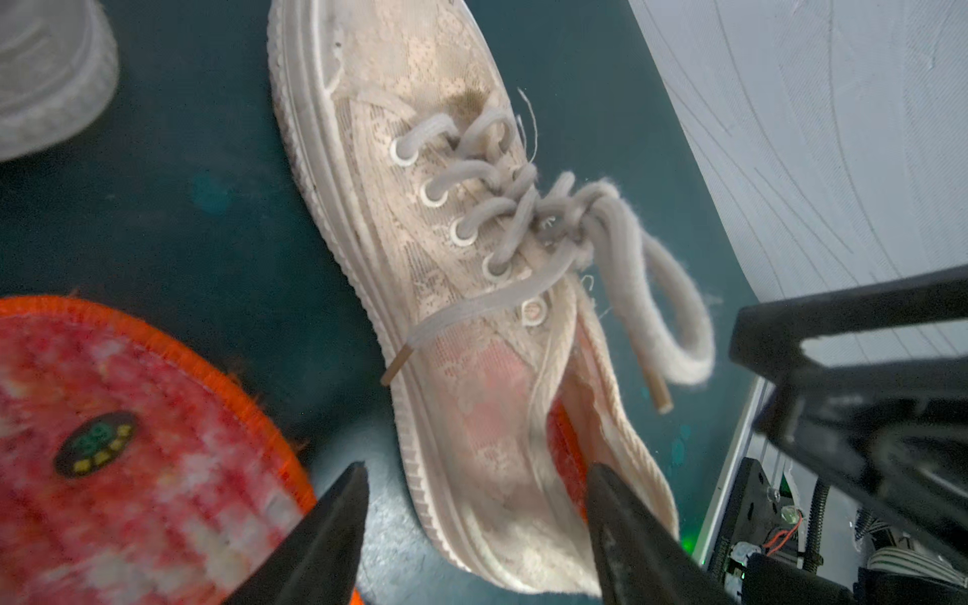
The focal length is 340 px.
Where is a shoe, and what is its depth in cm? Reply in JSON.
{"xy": [415, 173], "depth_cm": 12.6}
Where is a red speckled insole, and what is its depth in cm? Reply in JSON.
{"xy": [176, 492], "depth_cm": 10.1}
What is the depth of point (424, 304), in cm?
11.8
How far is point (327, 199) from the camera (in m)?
0.12
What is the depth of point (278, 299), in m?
0.13
